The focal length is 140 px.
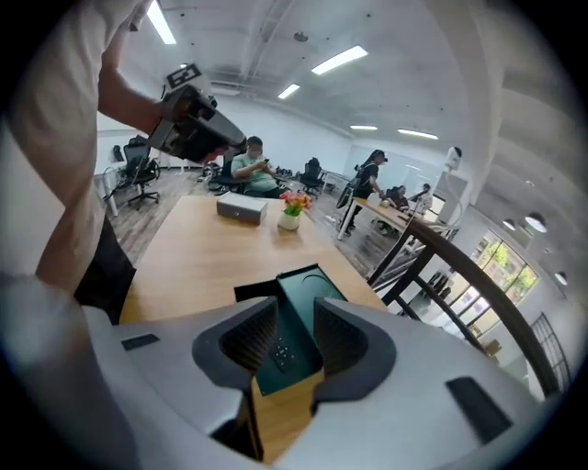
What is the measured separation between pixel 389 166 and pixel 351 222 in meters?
3.637

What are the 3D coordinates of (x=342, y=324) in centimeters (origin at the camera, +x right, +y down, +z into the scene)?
(3.1, 5.8, 7.6)

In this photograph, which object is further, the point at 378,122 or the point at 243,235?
the point at 378,122

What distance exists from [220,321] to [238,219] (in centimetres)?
66.8

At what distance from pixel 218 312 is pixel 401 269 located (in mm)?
2610

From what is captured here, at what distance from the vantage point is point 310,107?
4100 millimetres

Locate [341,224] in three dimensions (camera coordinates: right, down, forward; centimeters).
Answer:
(85.4, -14.2, 241.6)

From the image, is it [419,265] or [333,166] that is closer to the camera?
[419,265]

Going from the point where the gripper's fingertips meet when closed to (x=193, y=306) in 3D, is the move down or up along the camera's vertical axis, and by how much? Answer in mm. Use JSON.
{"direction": "down", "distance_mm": 137}

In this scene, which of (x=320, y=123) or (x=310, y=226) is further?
(x=320, y=123)

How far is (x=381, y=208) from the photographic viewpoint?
5.961 feet

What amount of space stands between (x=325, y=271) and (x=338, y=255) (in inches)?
5.53

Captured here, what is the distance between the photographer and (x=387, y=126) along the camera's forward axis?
3.511 meters

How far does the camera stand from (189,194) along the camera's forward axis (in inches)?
95.51

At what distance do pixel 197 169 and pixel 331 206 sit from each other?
4.714 m

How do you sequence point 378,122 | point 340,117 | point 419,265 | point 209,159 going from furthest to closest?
point 340,117
point 378,122
point 419,265
point 209,159

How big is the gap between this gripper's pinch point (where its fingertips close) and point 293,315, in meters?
0.241

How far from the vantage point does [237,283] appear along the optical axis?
15.11 inches

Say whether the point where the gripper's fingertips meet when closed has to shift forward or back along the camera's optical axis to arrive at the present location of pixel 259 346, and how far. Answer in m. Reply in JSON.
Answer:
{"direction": "back", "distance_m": 0.020}

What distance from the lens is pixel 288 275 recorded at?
37.0cm

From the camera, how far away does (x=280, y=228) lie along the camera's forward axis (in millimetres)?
708

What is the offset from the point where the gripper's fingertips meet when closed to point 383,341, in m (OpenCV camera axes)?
(0.049, -0.002, -0.058)

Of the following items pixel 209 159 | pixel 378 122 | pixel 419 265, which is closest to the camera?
pixel 209 159

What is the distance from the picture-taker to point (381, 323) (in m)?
0.061

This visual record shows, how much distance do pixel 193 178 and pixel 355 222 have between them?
4.478 meters

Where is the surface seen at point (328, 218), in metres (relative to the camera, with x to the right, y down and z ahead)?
(0.751, -0.292, 2.950)

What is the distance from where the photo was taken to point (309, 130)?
4631 mm
